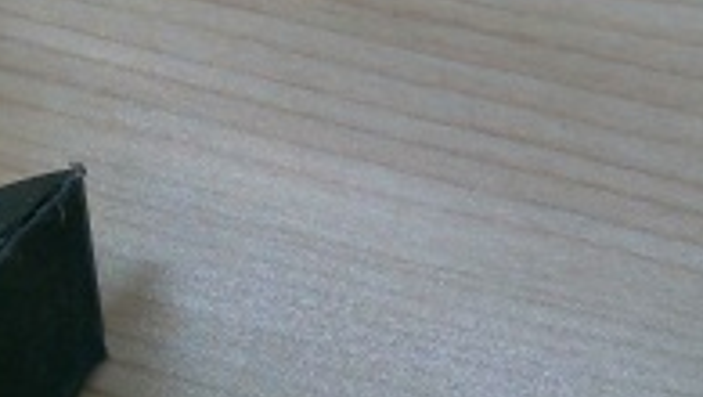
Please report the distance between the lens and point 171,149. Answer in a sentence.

By my estimate, point 171,149 is 0.111 m from the camera.

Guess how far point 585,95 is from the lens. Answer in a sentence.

In camera coordinates, point 585,95 has a depth of 0.109 m.

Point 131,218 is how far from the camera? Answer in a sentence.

Point 131,218 appears at a camera distance of 0.108 m.

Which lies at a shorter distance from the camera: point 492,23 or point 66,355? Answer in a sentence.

Of point 492,23 and point 66,355, the one in front from the camera's view is point 66,355.

